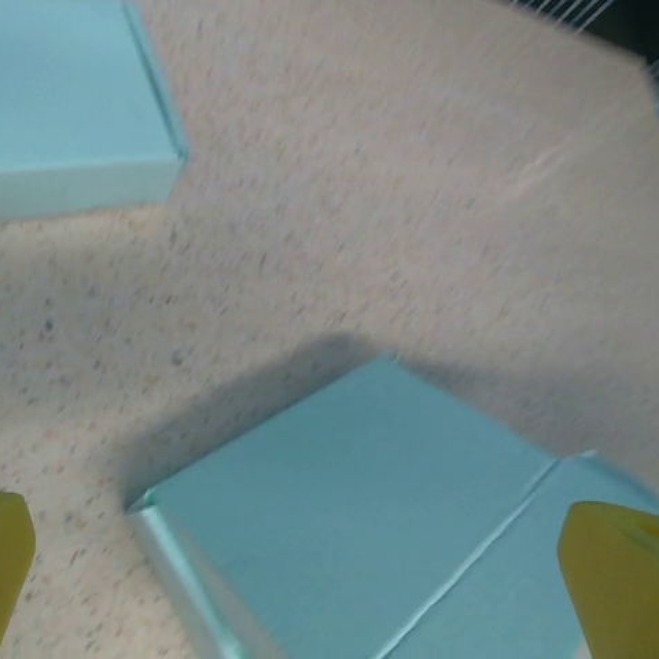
Q1. What's the approach-axis offset to the box at (6, 109) from the fingertips?
A1. about 18.9 cm

Q2. Estimate the left/right move needed to align the gripper with the box at (6, 109).
A2. left: 13.2 cm

Q3. The box at (6, 109): how far above or below the gripper axis, as the wrist camera sees it?
A3. up: 5.2 cm

